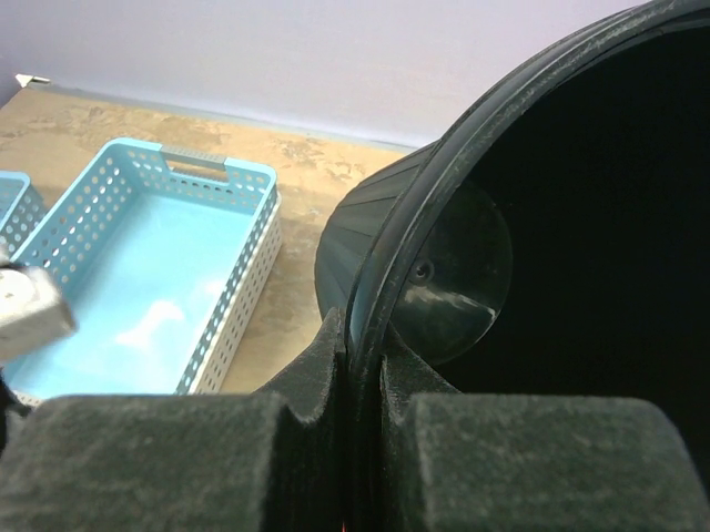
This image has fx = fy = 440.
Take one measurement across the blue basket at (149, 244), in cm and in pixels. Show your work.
Real size ≈ 23.2 cm
Edges: (17, 256), (233, 298)
Size in the image = √((233 - 17)² + (298 - 256)²) = 220 px
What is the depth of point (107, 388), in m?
0.468
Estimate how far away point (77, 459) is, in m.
0.032
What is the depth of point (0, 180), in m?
0.515
